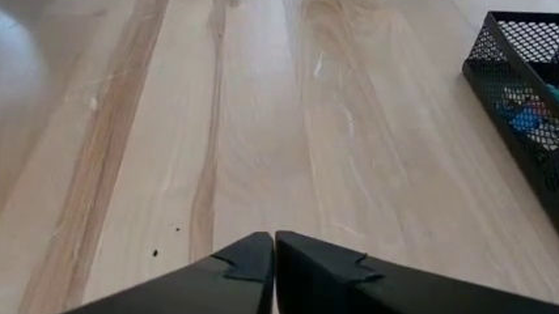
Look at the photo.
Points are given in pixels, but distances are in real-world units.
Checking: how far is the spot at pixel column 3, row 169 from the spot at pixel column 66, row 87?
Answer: 2.9 inches
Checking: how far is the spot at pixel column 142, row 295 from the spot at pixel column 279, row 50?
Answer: 10.2 inches
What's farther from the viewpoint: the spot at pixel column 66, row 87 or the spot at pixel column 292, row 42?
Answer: The spot at pixel column 292, row 42
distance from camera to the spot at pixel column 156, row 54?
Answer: 11.1 inches
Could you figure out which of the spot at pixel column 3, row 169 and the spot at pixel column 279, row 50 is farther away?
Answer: The spot at pixel column 279, row 50
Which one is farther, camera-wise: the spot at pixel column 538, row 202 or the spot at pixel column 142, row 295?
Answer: The spot at pixel column 538, row 202
